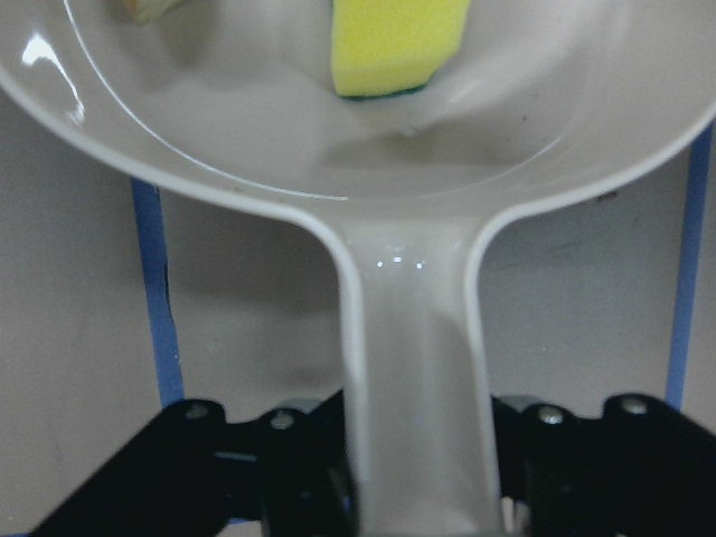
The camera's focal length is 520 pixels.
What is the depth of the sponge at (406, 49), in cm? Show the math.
Physical span ≈ 4.4 cm
Edges: (330, 49), (458, 49)
Span in the image = 458 - 330 = 128 px
Distance = focal length × physical span / span in the image = 520 × 4.4 / 128 = 17.9 cm
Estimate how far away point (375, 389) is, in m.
0.116
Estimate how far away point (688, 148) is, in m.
0.237
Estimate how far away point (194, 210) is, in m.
0.206
